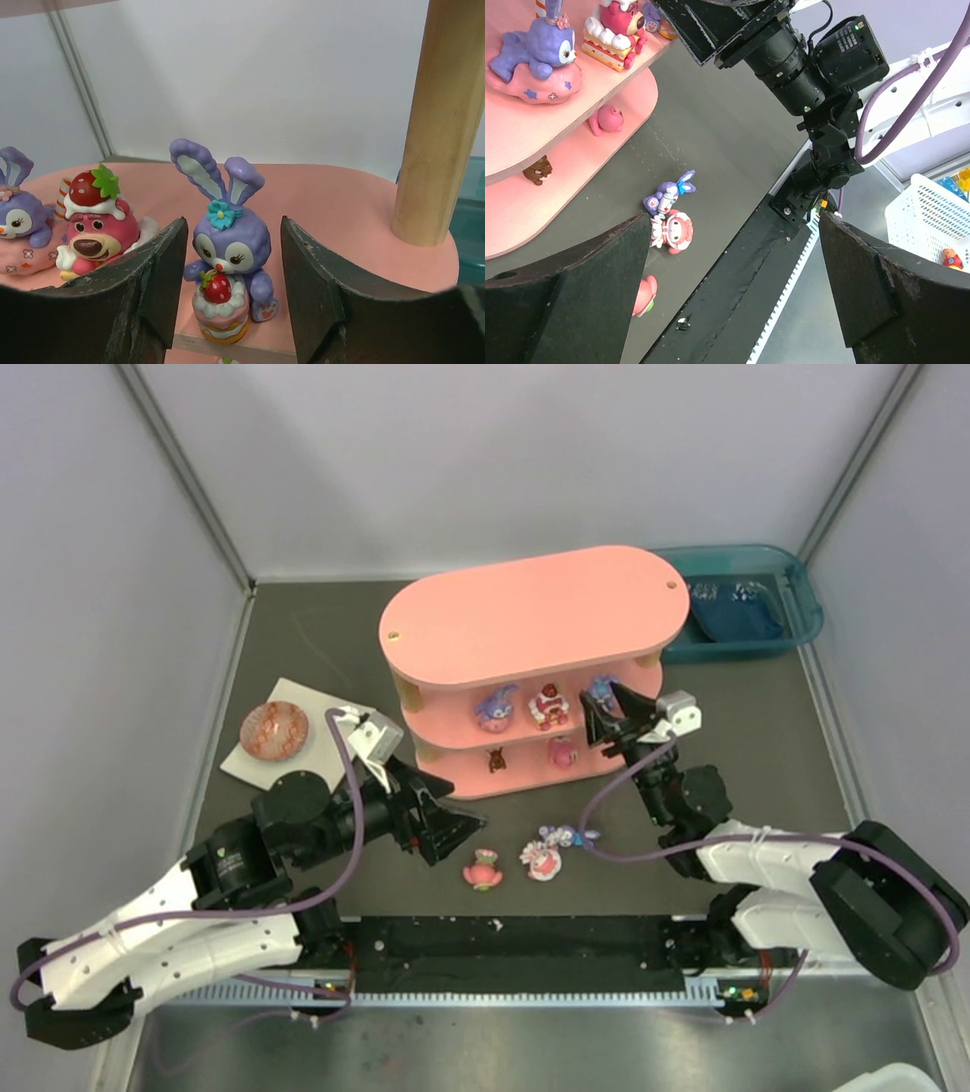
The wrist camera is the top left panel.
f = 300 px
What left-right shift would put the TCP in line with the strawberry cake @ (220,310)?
left: 0.2 in

